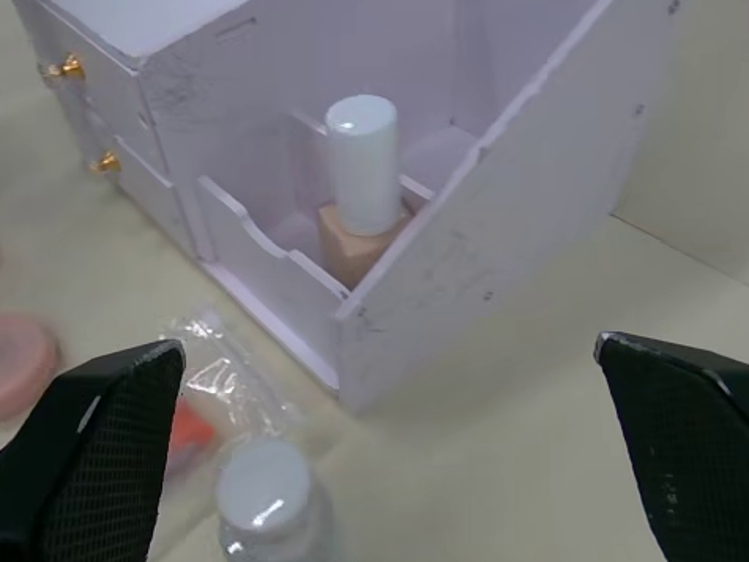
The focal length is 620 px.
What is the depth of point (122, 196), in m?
0.374
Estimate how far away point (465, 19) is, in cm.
31.3
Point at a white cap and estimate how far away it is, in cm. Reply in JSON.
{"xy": [361, 123], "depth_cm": 19.8}
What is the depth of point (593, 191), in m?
0.296
